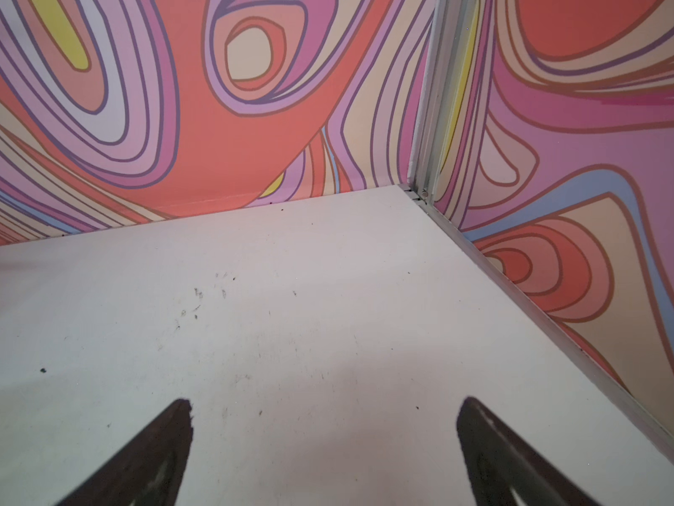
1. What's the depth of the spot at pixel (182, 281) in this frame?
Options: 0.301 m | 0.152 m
0.301 m
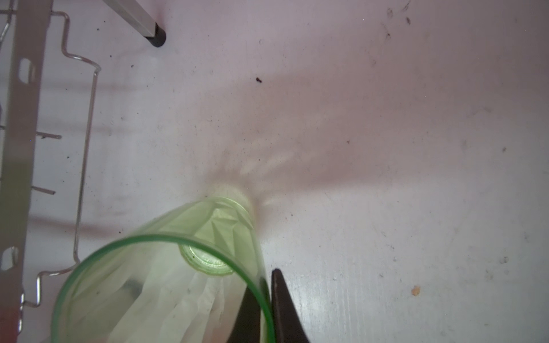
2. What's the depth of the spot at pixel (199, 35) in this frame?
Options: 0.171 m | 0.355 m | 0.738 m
0.171 m
